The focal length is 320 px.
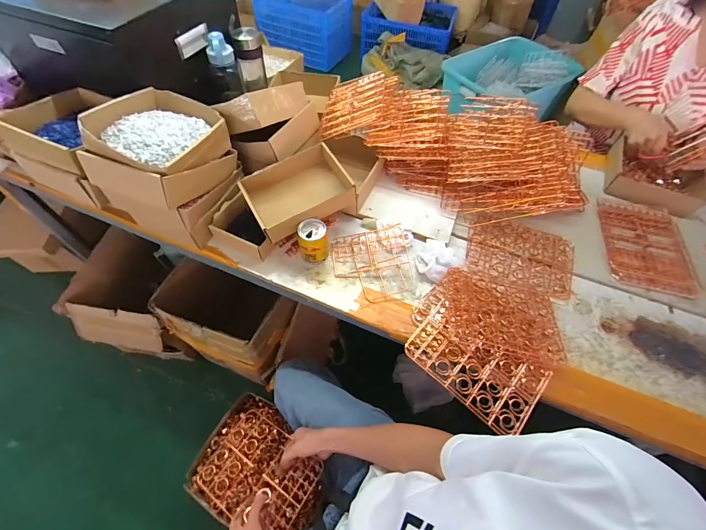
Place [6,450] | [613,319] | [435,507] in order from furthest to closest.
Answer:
[6,450] → [613,319] → [435,507]

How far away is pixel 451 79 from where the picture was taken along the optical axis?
5.456 ft

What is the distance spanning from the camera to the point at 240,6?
2.104 meters

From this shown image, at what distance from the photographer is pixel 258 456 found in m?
0.843

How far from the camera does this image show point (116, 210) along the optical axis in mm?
699

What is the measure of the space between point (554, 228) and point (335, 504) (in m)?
0.770

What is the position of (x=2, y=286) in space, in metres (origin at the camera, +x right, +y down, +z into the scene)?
(-1.450, 0.089, 1.307)

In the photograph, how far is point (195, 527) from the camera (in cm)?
91.8

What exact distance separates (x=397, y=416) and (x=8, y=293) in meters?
1.653

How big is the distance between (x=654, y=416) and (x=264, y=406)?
90.8cm

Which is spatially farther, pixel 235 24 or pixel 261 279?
pixel 235 24

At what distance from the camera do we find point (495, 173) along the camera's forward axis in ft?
2.319

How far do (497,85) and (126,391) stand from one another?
2.122m

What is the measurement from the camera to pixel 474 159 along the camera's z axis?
732 mm

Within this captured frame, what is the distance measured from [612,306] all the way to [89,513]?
1499 millimetres

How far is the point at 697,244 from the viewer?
713 mm

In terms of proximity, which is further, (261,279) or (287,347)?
(287,347)

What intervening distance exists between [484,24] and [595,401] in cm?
234.3

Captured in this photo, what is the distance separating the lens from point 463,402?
1.782ft

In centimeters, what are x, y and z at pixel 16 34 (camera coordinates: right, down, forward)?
(-77.7, -53.2, 72.9)

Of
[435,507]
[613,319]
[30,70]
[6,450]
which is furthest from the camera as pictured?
[6,450]

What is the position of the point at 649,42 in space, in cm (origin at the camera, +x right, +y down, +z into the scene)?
(78.1, -58.8, 83.3)
